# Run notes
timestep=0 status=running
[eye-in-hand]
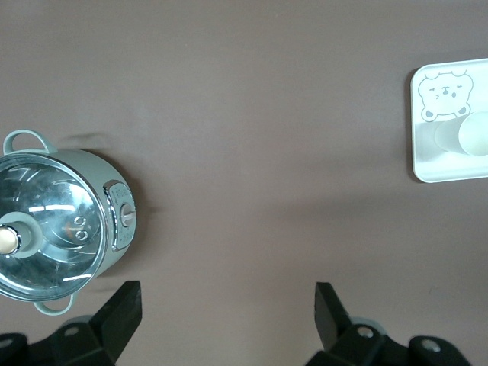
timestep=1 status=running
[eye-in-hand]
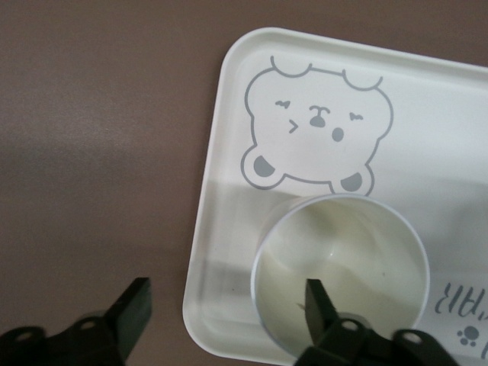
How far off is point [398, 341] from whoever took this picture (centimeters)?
9.8
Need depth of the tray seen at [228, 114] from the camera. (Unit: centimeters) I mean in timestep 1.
20.1
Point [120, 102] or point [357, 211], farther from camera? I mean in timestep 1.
point [120, 102]
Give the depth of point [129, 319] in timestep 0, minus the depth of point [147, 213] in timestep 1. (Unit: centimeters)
-7.1
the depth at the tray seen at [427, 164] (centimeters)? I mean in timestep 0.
57.5
